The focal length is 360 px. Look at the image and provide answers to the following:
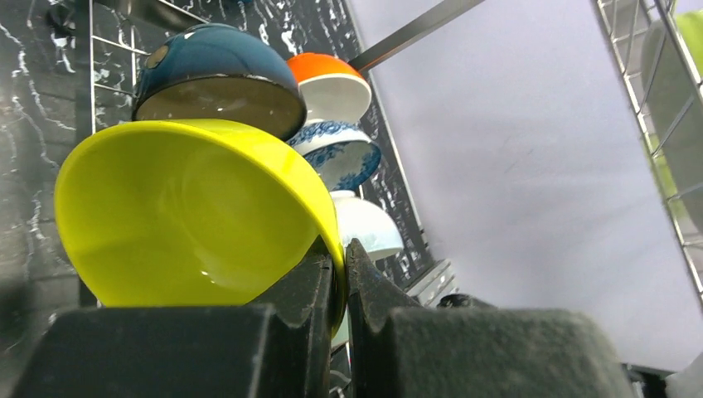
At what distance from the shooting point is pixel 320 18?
62.9cm

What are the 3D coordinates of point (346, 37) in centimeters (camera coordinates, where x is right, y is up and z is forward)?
(0.4, 32.0, 69.5)

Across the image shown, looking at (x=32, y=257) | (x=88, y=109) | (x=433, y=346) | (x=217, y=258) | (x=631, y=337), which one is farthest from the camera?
(x=631, y=337)

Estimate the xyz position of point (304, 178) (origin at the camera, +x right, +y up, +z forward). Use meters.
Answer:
(-0.014, 0.008, 0.123)

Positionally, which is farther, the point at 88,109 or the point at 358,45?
the point at 358,45

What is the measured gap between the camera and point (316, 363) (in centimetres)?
6.0

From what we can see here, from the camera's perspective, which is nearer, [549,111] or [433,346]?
[433,346]

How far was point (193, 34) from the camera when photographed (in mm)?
226

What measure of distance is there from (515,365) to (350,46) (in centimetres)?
74.2

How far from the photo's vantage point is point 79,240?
0.14 meters

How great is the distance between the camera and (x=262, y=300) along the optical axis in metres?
0.08

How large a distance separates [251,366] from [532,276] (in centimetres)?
76.4

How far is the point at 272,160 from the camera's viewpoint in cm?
11.3

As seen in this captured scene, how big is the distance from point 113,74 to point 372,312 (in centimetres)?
33.8

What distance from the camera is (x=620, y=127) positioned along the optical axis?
579mm

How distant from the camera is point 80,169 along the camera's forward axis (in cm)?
12.3

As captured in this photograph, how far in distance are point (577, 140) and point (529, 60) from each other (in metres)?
0.17

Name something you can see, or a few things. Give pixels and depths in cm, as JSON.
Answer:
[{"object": "lime-yellow round bowl", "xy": [191, 211], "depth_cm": 16.9}, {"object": "dark blue bowl", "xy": [215, 71], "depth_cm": 21.6}]
